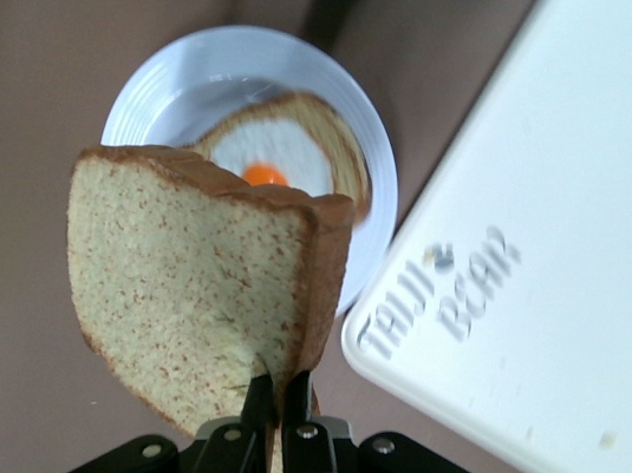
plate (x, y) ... [157, 90]
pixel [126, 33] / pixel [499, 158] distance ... 286 mm
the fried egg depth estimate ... 289 mm
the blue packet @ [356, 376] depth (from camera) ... No blue packet in this image
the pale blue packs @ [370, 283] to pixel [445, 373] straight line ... Not visible
